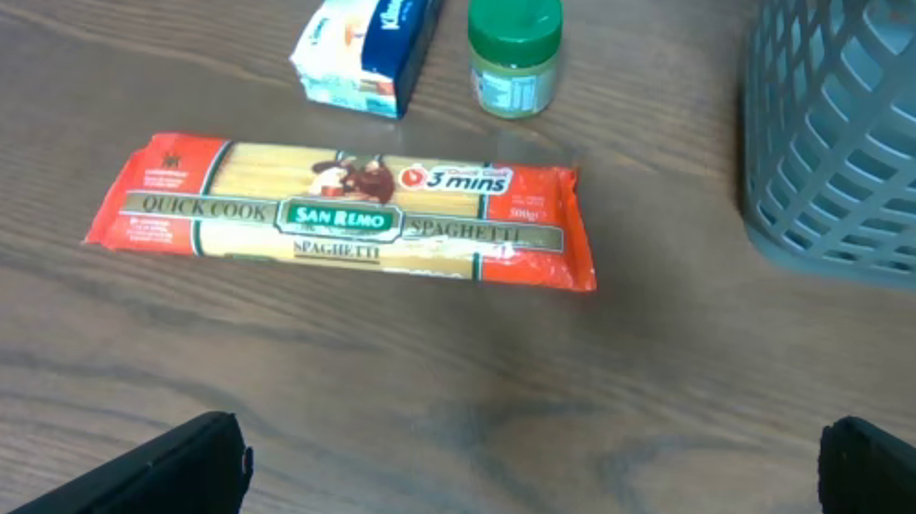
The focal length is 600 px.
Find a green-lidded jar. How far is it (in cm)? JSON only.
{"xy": [516, 8], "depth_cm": 40.2}
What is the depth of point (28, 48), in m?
0.47
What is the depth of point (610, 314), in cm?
39.4
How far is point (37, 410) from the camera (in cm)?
34.2
